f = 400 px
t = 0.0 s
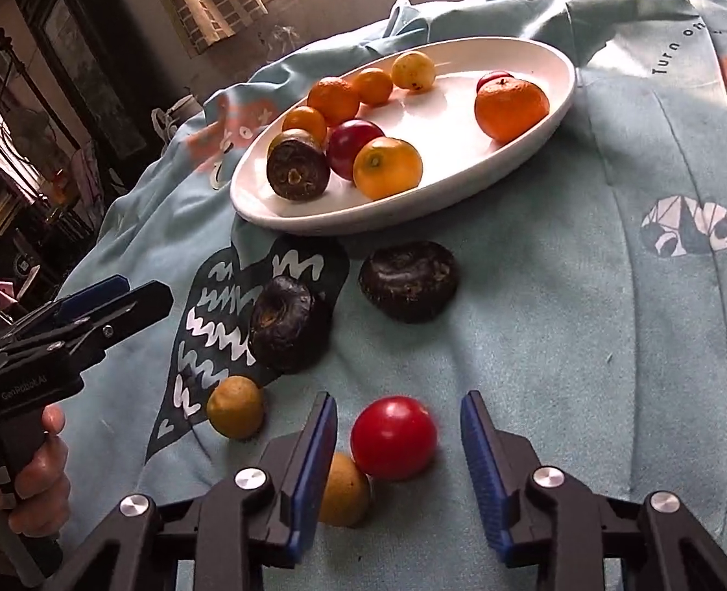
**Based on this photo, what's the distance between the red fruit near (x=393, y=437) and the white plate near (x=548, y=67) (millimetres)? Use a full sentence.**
Measured in 3D, the distance from the red fruit near (x=393, y=437) to the white plate near (x=548, y=67) is 260 mm.

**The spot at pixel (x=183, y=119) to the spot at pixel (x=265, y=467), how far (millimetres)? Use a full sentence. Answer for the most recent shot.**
The real-world distance between the spot at pixel (x=183, y=119) and the spot at pixel (x=265, y=467) is approximately 1146 mm.

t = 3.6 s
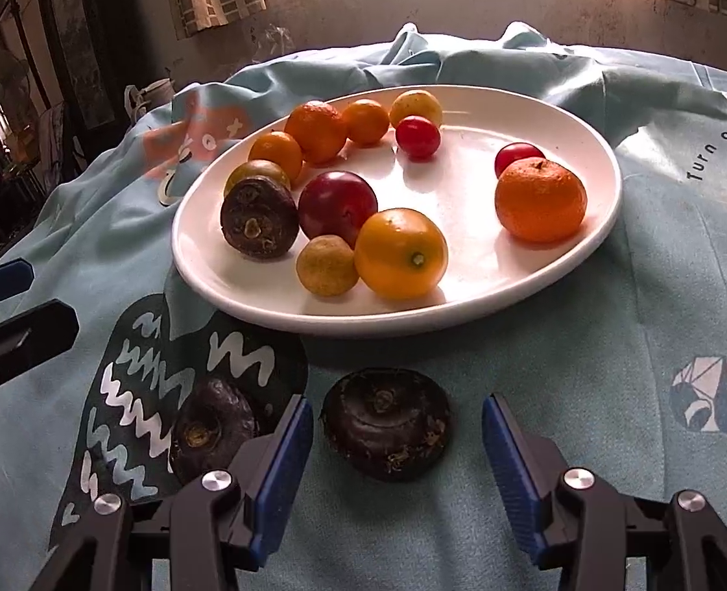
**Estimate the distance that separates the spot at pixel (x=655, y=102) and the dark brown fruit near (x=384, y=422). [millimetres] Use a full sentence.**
The spot at pixel (x=655, y=102) and the dark brown fruit near (x=384, y=422) sit about 319 mm from each other.

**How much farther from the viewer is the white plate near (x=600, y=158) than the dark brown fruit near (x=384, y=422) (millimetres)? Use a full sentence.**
The distance from the camera to the white plate near (x=600, y=158) minus the distance to the dark brown fruit near (x=384, y=422) comes out to 60 mm.

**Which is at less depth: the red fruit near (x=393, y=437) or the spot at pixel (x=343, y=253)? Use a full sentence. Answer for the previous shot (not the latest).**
Out of the red fruit near (x=393, y=437) and the spot at pixel (x=343, y=253), closest to the camera is the red fruit near (x=393, y=437).

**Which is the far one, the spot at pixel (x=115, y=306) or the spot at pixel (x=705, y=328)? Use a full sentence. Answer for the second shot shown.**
Looking at the spot at pixel (x=115, y=306) and the spot at pixel (x=705, y=328), the one further back is the spot at pixel (x=115, y=306).

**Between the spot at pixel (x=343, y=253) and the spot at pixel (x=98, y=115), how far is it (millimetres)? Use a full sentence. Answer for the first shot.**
The distance of the spot at pixel (x=98, y=115) from the spot at pixel (x=343, y=253) is about 1901 mm.

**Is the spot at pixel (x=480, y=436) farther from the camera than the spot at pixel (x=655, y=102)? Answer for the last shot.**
No

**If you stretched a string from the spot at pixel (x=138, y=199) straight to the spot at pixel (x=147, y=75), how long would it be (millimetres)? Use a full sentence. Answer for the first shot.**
The spot at pixel (x=138, y=199) and the spot at pixel (x=147, y=75) sit about 1322 mm from each other.

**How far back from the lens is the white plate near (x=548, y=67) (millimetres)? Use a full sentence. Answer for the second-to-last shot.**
The camera sees the white plate near (x=548, y=67) at a depth of 225 mm.

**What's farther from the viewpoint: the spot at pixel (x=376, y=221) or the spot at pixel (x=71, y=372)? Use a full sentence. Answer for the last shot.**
Of the spot at pixel (x=376, y=221) and the spot at pixel (x=71, y=372), the one farther from the camera is the spot at pixel (x=71, y=372).

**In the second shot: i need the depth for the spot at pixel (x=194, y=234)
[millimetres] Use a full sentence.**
In camera coordinates, the spot at pixel (x=194, y=234) has a depth of 207 mm.

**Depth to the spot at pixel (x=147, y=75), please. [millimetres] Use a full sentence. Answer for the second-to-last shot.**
Along the camera's viewing axis, the spot at pixel (x=147, y=75) is 1276 mm out.

